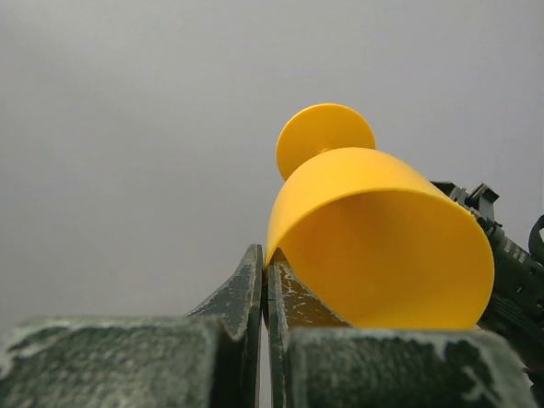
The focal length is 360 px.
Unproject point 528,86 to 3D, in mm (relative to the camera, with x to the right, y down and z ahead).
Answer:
(607, -278, 852)

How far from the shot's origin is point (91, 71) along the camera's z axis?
1.867 ft

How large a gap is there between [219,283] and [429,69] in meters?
0.62

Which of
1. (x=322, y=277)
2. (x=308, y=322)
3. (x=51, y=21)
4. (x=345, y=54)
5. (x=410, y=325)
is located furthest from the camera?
(x=345, y=54)

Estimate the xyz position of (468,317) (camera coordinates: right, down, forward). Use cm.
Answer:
(7.3, 4.2, 13.2)

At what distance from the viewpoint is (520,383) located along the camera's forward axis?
3.2 cm

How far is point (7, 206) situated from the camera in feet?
1.81

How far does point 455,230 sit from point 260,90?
572 millimetres

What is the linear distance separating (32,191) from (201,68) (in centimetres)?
33.7

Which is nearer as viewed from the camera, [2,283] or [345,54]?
[2,283]

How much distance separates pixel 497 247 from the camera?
217 millimetres

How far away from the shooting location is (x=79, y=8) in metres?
0.55

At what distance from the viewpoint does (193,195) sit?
2.121 feet

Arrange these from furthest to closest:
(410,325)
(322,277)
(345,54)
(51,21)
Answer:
(345,54) > (51,21) > (322,277) > (410,325)

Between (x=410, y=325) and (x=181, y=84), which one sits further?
(x=181, y=84)

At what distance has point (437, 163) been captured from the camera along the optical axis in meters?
0.80

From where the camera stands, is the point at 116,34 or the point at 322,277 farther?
the point at 116,34

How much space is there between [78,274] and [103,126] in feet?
0.82

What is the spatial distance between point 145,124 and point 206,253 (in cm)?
25.0

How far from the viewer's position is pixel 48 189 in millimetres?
569

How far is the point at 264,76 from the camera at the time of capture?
2.157ft

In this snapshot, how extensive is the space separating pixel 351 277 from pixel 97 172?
533 millimetres

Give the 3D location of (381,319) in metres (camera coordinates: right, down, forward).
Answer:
(0.049, 0.052, 0.161)
